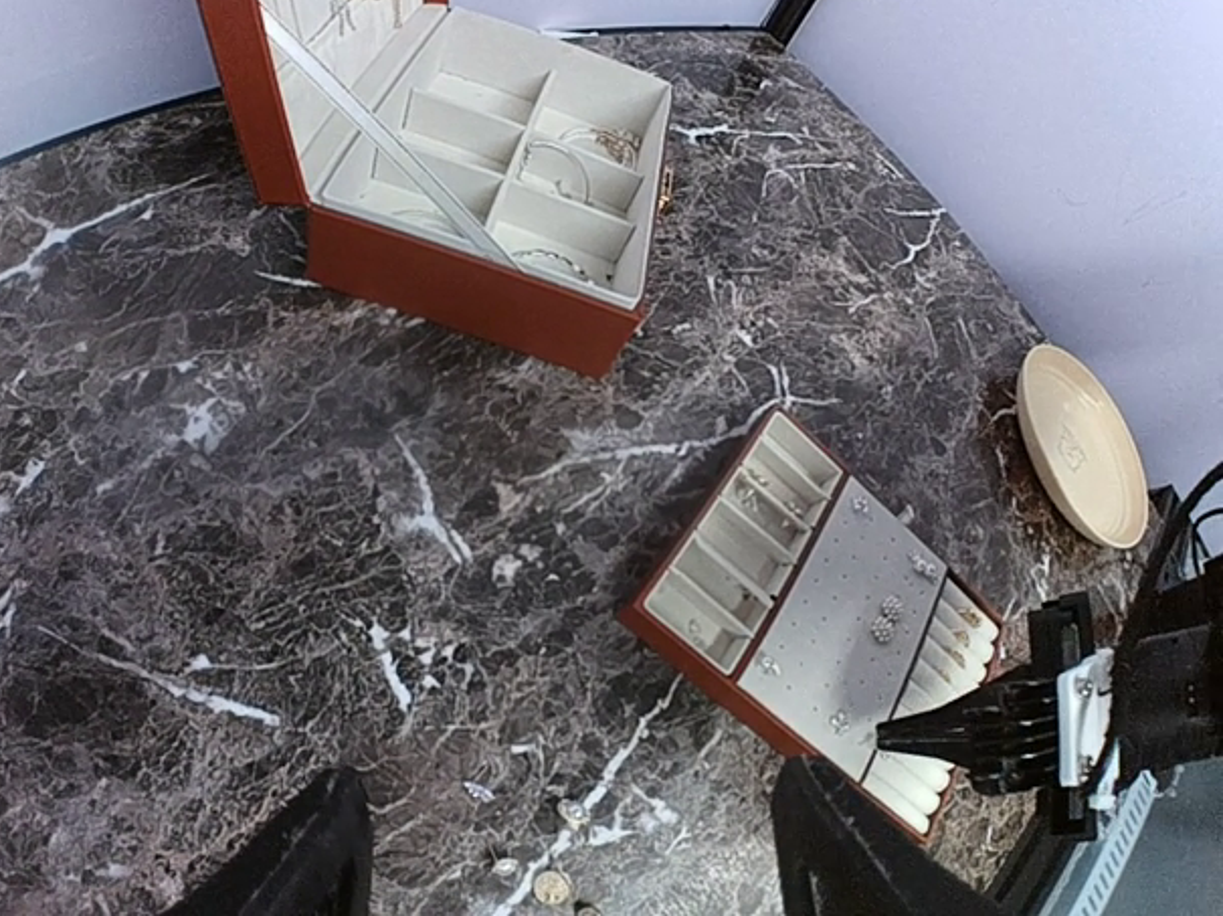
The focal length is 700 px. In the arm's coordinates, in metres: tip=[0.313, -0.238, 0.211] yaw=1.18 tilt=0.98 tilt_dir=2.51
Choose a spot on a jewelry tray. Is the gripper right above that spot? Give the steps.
Jewelry tray: pixel (799, 603)
Where the gripper would land: (417, 795)
Gap right in the picture ≈ 0.181 m
Gap up in the picture ≈ 0.089 m
Picture right, in the arm's axes = (cos(yaw), sin(yaw)) = (cos(1.18), sin(1.18)) = (0.381, 0.925)
Picture up, in the arm's axes = (-sin(yaw), cos(yaw)) = (-0.925, 0.381)
Move = gap right * picture right + gap up * picture up = 0.181 * (0.381, 0.925) + 0.089 * (-0.925, 0.381) = (-0.013, 0.201) m
Target = tip + move = (0.313, -0.238) + (-0.013, 0.201) = (0.300, -0.037) m
Length of the move = sqrt((-0.013)^2 + 0.201^2) = 0.201 m
Lined up (within 0.02 m)? 0.201 >= 0.02, so no
